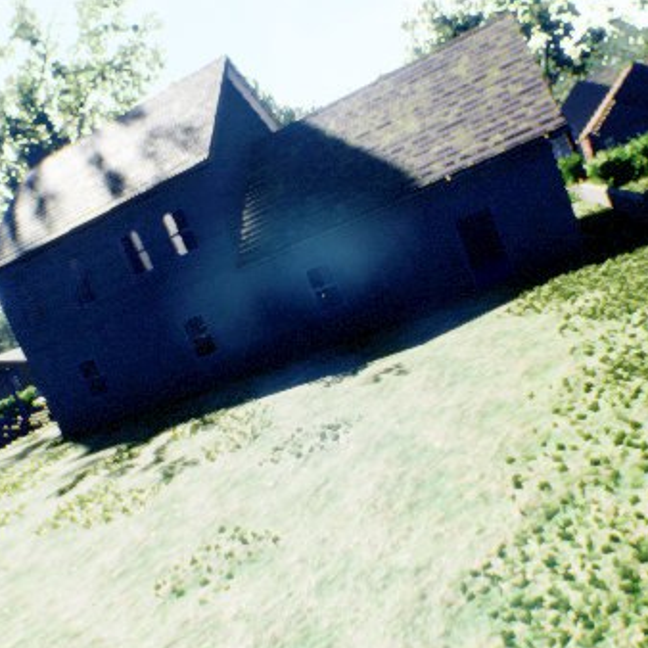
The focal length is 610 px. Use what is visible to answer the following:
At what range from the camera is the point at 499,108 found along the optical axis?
18.1m

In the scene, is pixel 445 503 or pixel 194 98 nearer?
pixel 445 503

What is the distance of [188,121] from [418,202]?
30.6 feet

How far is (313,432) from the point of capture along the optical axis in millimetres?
10631

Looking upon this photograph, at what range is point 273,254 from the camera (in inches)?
776

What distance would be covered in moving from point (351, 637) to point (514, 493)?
2.10 metres

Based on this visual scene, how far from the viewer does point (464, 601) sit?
14.9 feet

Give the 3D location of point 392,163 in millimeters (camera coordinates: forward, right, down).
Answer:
(19180, 2113, -4990)

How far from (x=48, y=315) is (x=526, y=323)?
59.6 ft

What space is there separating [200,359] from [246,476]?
40.6 feet

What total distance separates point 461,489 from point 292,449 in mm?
4294

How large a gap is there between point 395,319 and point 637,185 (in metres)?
17.6

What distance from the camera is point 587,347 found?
9.10 metres

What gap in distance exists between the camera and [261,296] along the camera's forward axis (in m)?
20.4

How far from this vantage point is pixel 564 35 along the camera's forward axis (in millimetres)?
43786

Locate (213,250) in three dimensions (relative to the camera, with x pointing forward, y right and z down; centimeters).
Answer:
(2051, -369, -247)

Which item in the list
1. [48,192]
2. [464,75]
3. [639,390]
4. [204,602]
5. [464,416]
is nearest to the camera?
[204,602]

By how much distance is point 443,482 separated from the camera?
665 centimetres

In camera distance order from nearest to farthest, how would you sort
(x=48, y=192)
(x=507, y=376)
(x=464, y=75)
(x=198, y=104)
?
(x=507, y=376)
(x=464, y=75)
(x=198, y=104)
(x=48, y=192)

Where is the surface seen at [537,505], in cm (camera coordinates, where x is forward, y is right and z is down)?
(544, 190, 161)

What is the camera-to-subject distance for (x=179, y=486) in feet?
35.3

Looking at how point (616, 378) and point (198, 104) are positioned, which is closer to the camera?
point (616, 378)

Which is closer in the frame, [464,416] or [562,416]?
[562,416]
